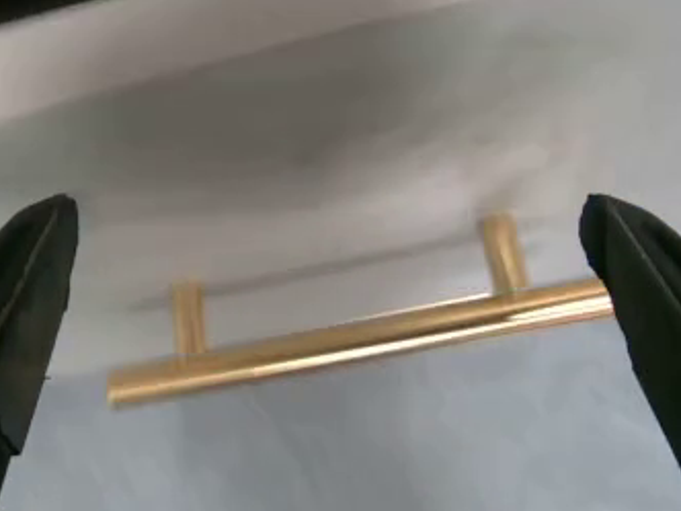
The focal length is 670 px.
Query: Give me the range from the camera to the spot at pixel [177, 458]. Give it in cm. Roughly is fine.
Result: 66
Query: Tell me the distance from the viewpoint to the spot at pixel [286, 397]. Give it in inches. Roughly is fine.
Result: 26
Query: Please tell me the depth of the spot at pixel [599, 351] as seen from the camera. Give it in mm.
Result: 618
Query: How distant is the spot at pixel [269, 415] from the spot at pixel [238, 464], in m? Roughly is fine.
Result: 0.06
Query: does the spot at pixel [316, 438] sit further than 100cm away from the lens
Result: no
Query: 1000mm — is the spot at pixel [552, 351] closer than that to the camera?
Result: yes
